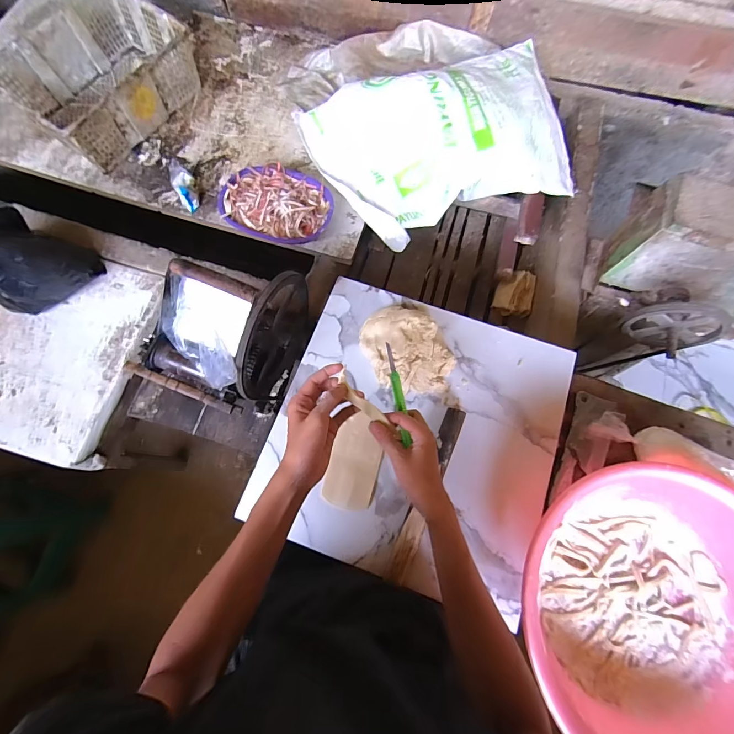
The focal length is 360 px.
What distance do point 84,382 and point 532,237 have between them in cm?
122.8

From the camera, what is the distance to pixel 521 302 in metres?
1.117

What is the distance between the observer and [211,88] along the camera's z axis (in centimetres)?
115.8

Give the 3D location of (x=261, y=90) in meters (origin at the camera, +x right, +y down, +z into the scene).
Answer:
(-0.343, -0.902, 1.158)

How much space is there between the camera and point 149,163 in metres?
1.073

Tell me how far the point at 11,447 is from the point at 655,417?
1.434 m

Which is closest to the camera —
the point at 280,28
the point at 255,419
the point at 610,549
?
the point at 610,549

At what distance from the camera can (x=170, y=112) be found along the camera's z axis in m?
1.114

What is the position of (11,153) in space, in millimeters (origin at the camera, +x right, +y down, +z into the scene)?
(-1081, -650, 1080)

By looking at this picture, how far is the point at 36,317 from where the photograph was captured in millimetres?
957

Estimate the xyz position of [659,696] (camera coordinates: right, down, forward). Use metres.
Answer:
(0.442, 0.498, 0.538)

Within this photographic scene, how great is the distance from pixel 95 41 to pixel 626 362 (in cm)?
197.0

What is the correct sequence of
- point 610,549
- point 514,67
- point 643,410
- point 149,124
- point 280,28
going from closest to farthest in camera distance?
point 610,549
point 643,410
point 514,67
point 149,124
point 280,28

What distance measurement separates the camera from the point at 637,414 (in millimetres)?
682

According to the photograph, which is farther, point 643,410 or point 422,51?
point 422,51

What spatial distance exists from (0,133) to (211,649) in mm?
1567

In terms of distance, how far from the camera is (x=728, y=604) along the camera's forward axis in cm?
56.6

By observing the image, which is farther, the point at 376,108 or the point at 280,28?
the point at 280,28

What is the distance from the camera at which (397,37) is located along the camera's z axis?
1150 millimetres

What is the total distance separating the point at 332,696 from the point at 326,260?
3.012 feet

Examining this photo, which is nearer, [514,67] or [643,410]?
[643,410]

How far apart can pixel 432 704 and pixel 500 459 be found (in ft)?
1.313

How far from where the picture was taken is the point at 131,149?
1075mm
